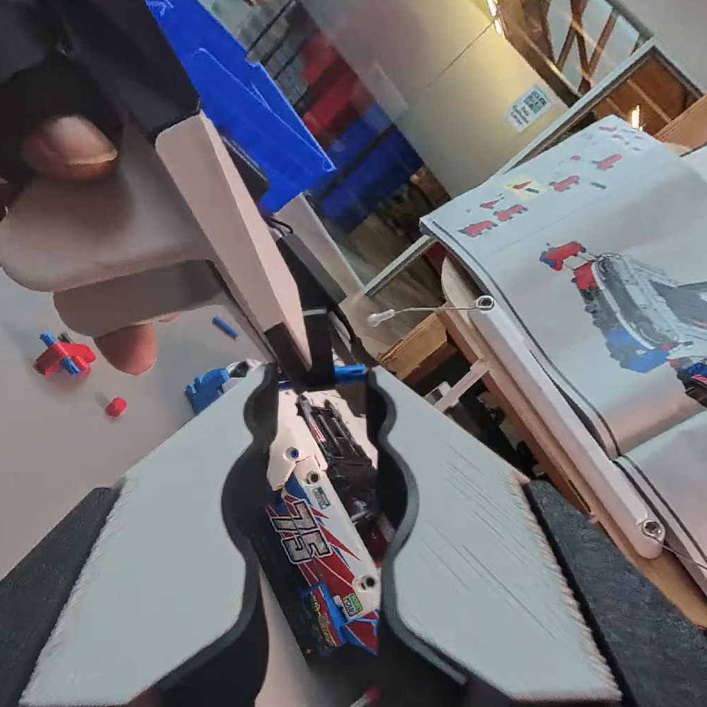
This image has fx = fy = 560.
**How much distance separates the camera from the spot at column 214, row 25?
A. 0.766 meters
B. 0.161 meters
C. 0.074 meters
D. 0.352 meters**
A

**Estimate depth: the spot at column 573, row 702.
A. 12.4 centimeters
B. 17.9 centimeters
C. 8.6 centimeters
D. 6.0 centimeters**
D

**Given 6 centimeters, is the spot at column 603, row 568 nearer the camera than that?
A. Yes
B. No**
B

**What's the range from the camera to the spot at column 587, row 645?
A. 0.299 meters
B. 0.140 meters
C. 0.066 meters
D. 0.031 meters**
C

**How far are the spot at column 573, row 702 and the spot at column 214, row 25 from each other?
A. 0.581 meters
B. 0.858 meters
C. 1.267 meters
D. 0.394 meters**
B

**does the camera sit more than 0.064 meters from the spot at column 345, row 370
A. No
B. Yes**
B

